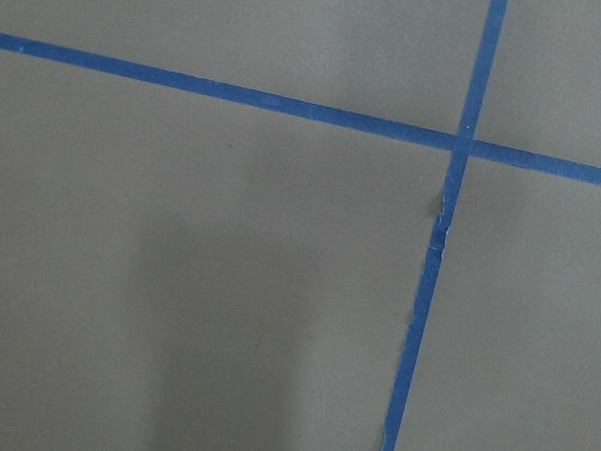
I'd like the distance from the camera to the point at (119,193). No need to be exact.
13 inches.
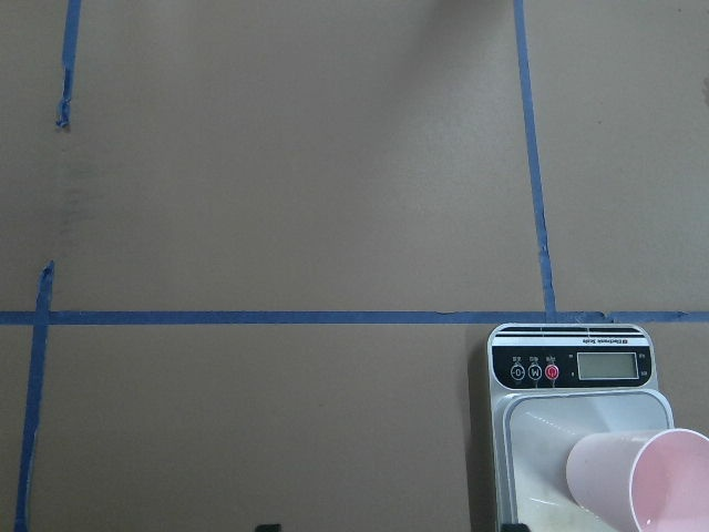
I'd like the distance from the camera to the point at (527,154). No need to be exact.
19 inches.
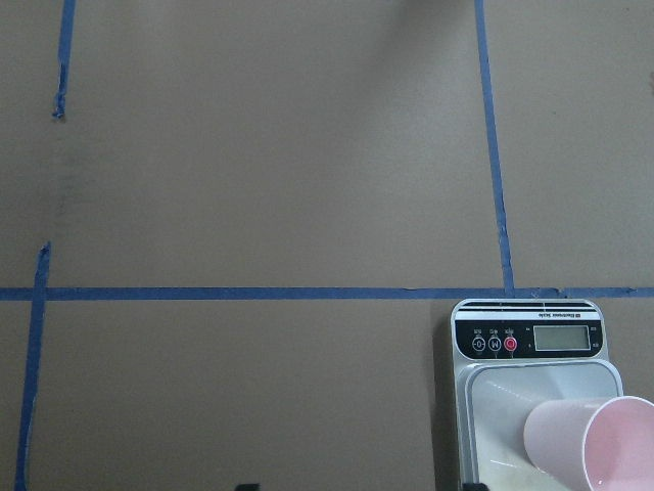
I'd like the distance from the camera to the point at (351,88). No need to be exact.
18 inches.
